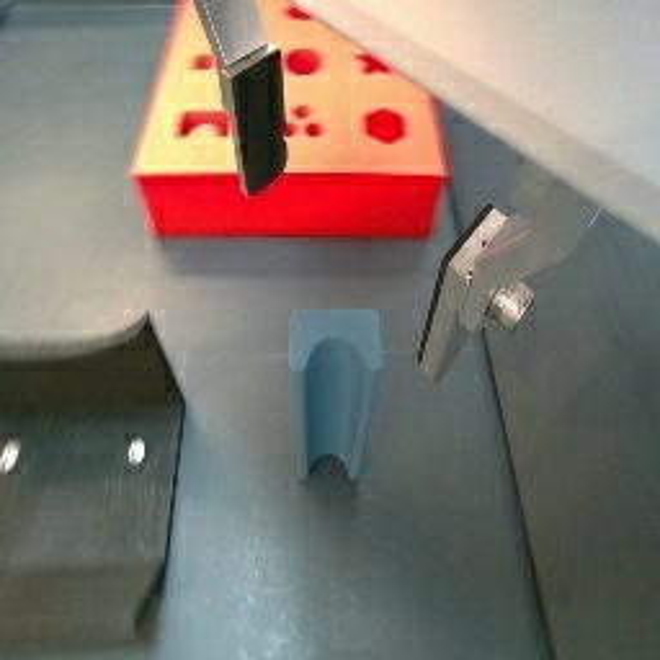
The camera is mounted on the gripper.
Distance of the surface at (406, 339) from the lens? (in centimetres) Answer: 29.1
Please tell me whether the surface at (388, 83) or the surface at (253, 346) is farther from the camera. Answer: surface at (388, 83)
What is the Euclidean distance between the surface at (194, 114) and the surface at (253, 346)? (in centimetres) Answer: 15.3
